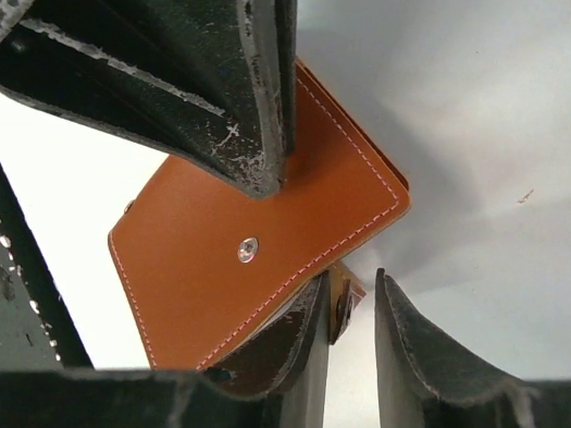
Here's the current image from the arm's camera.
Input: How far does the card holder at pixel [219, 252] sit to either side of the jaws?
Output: Close to 1.8 in to the left.
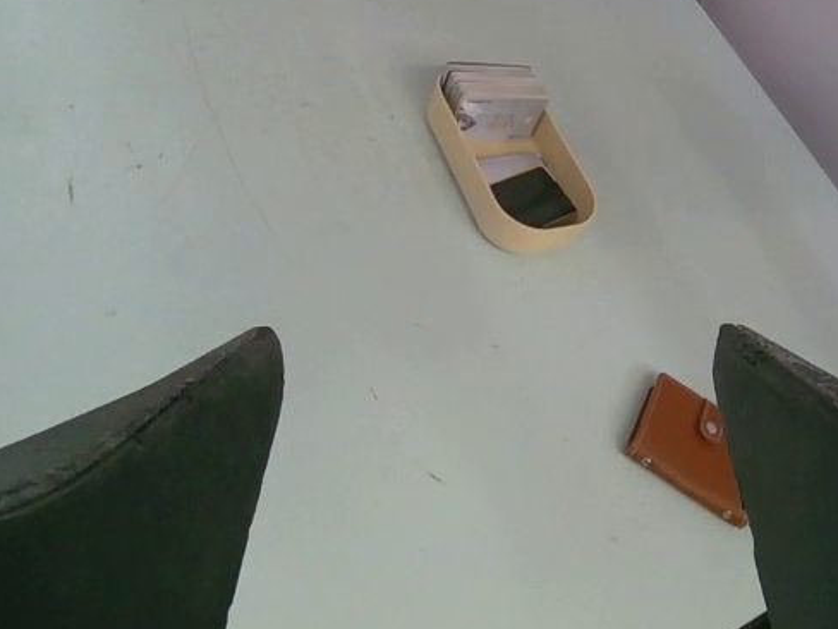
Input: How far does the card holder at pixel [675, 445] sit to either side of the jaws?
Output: Close to 5.2 in to the right.
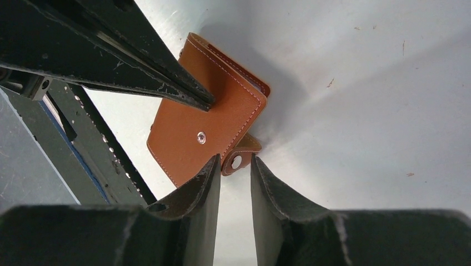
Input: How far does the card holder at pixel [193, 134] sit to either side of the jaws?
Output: Close to 1.2 in to the left.
